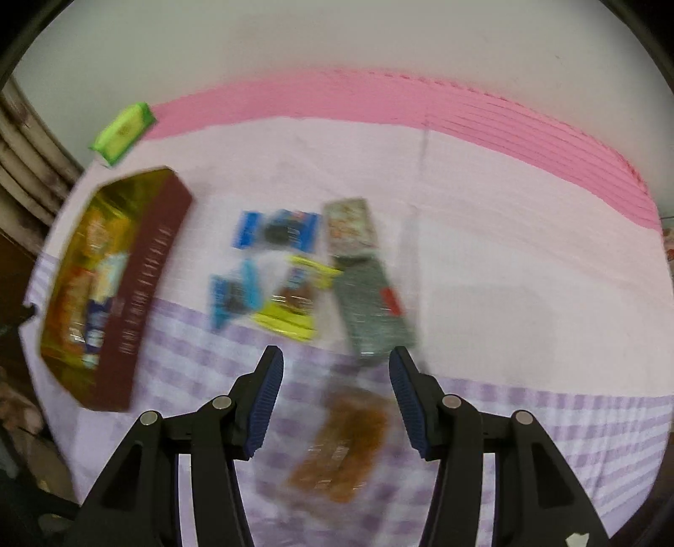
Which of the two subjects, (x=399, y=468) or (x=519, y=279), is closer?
(x=399, y=468)

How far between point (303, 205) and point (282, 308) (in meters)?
0.096

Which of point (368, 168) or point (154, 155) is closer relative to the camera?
point (368, 168)

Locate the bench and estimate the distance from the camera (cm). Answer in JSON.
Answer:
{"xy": [527, 253], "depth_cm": 17.4}

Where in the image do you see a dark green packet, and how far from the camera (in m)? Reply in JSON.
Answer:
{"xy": [375, 307], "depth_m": 0.149}

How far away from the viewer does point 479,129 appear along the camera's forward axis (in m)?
0.236

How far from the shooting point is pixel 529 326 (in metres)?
0.152

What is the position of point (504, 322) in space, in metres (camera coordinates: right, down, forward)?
(0.122, 0.027, 0.157)

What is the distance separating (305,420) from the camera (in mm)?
149

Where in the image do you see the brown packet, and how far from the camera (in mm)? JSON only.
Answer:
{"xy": [341, 442], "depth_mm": 141}

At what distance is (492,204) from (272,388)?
22.4 cm

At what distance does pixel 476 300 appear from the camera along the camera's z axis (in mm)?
166

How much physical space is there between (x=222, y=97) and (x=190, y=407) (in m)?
0.457

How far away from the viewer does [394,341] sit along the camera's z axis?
0.140 m

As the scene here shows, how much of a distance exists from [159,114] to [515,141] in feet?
2.099

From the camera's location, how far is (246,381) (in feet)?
0.290

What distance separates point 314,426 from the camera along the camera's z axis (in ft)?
0.482

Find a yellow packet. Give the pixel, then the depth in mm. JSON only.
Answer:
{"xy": [291, 303], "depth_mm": 164}

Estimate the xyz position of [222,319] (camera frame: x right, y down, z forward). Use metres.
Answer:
(-0.084, 0.026, 0.180)

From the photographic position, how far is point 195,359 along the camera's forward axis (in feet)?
0.556
